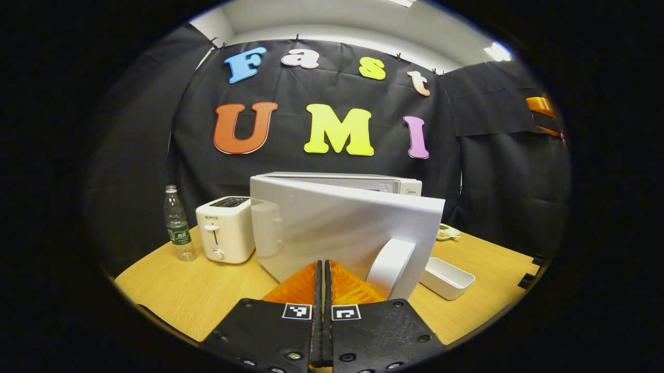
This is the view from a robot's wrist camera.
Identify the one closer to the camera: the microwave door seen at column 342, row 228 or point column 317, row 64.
The microwave door seen at column 342, row 228.
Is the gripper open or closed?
Closed.
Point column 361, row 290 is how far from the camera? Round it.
9 cm.
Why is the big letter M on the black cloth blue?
It's yellow, not blue.
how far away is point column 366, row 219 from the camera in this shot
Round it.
14 cm.
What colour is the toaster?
White or cream.
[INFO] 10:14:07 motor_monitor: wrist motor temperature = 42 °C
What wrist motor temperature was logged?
The logged wrist motor temperature was 42 °C.
